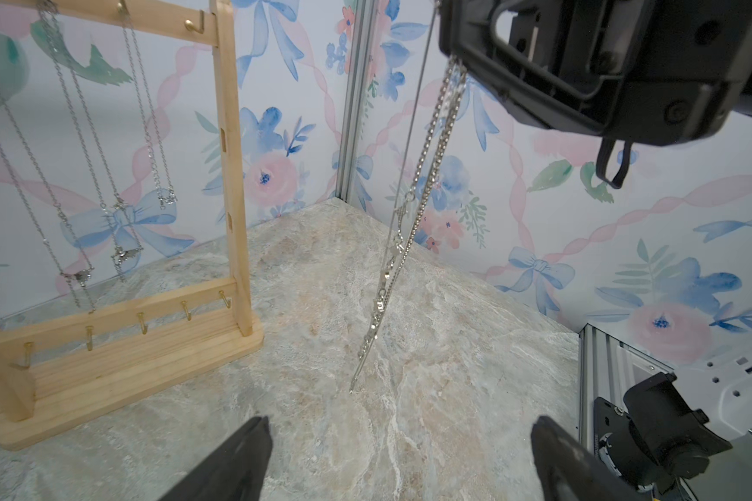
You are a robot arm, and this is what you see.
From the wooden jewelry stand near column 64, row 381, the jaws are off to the right as seen in the photo.
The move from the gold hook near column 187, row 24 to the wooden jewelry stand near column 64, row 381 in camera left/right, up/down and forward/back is 20.2 cm left, 30.0 cm down and 8.8 cm forward.
